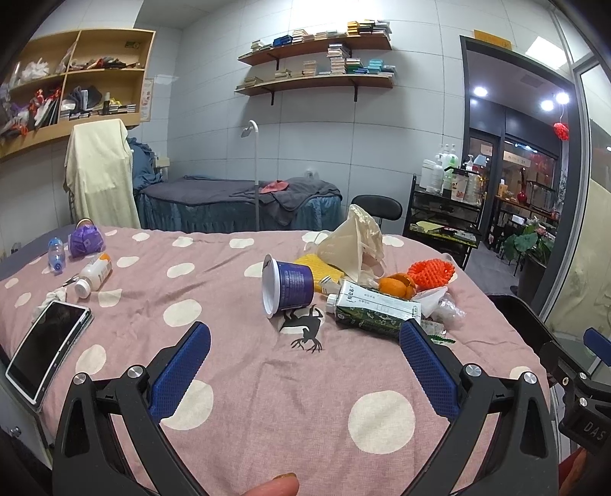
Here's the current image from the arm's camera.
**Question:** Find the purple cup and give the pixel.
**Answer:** x=288, y=288

